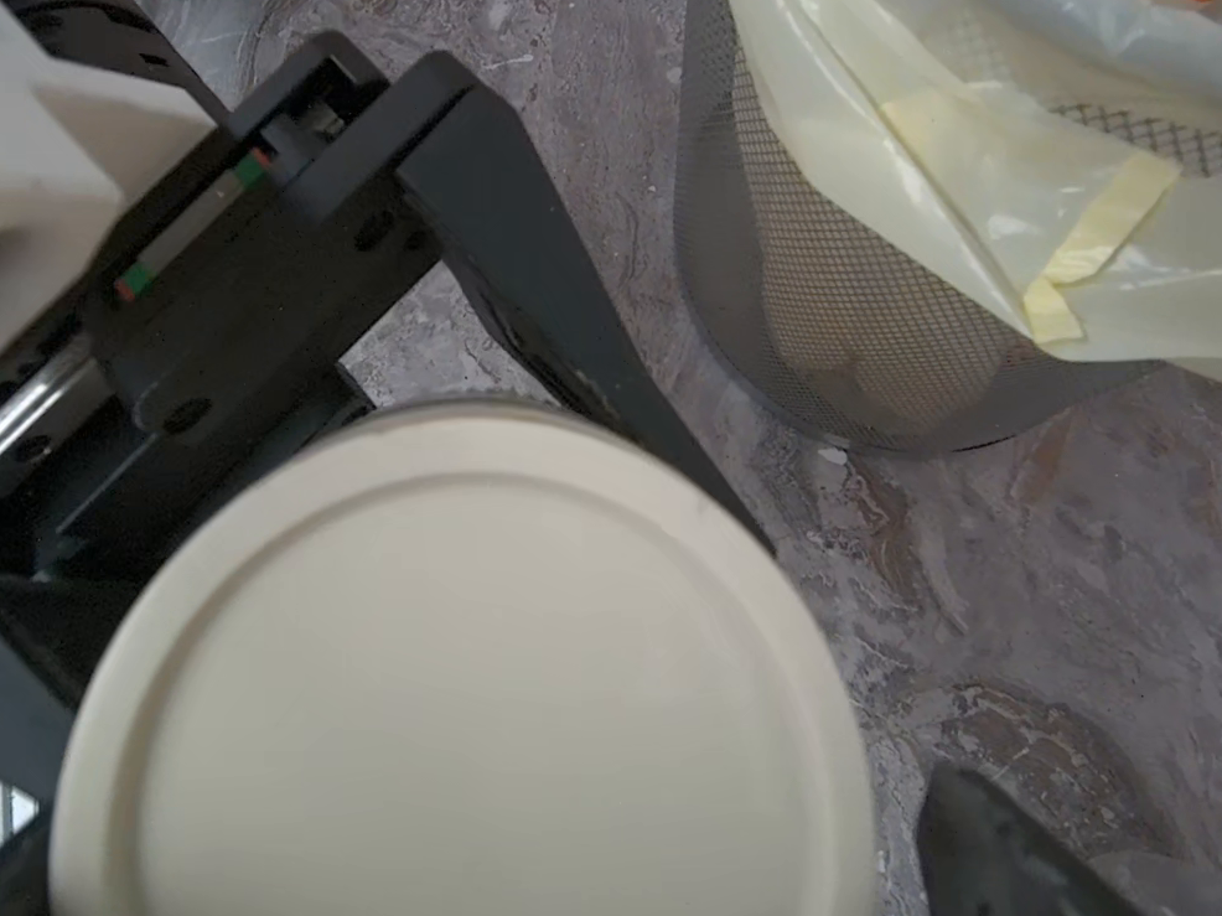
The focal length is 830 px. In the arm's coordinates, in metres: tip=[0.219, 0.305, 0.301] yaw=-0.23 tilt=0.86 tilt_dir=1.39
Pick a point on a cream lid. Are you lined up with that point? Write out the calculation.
Cream lid: pixel (460, 775)
Spot straight below the gripper: (538, 824)
Gap right in the picture ≈ -0.007 m
Gap up in the picture ≈ 0.004 m
Picture right, in the arm's axes = (cos(yaw), sin(yaw)) = (cos(-0.23), sin(-0.23)) = (0.974, -0.228)
Picture up, in the arm's axes = (-sin(yaw), cos(yaw)) = (0.228, 0.974)
Move = gap right * picture right + gap up * picture up = -0.007 * (0.974, -0.228) + 0.004 * (0.228, 0.974) = (-0.006, 0.005) m
New position = tip + move = (0.219, 0.305) + (-0.006, 0.005) = (0.213, 0.310) m
Distance to move = sqrt((-0.006)^2 + 0.005^2) = 0.008 m
Lined up (within 0.02 m)? 0.008 < 0.02, so yes
